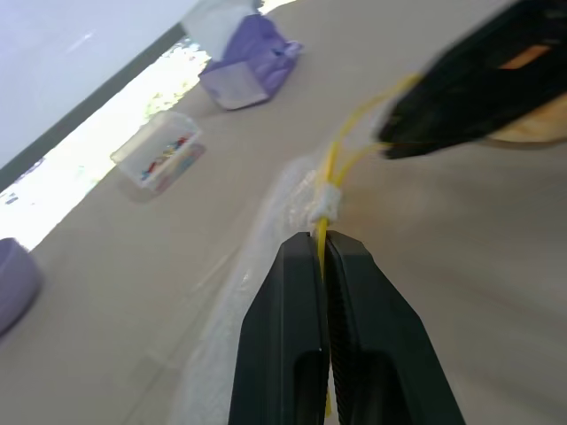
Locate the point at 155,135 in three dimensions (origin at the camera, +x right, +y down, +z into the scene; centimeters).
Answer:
(-16.8, -10.3, 45.4)

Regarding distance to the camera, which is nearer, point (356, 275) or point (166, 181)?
point (356, 275)

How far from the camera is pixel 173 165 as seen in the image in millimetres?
405

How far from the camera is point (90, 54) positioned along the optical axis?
25.58 inches

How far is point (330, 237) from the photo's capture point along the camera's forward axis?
3.49 inches

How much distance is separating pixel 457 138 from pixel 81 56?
72.6cm

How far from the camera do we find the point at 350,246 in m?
0.082

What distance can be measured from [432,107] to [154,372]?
0.225 metres

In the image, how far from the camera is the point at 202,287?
26.1 centimetres

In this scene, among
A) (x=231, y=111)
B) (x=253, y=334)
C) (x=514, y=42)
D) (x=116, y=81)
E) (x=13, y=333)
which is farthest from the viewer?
(x=116, y=81)

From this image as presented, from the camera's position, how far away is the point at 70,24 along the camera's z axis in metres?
0.622

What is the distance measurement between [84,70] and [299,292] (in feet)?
2.468

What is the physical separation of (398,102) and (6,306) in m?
0.407

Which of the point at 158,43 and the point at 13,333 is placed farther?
the point at 158,43

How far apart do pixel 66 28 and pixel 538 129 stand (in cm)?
74.0

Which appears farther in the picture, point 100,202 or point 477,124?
point 100,202

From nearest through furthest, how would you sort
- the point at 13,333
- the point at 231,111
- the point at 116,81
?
the point at 13,333
the point at 231,111
the point at 116,81

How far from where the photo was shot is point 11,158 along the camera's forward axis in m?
0.618

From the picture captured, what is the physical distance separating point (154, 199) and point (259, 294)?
0.363m

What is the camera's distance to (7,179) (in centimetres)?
62.1

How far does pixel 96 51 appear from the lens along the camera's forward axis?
0.653 m

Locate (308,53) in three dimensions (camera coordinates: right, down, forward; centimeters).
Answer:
(3.2, -21.2, 45.9)

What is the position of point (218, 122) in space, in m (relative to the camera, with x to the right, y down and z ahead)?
(-0.086, -0.120, 0.456)
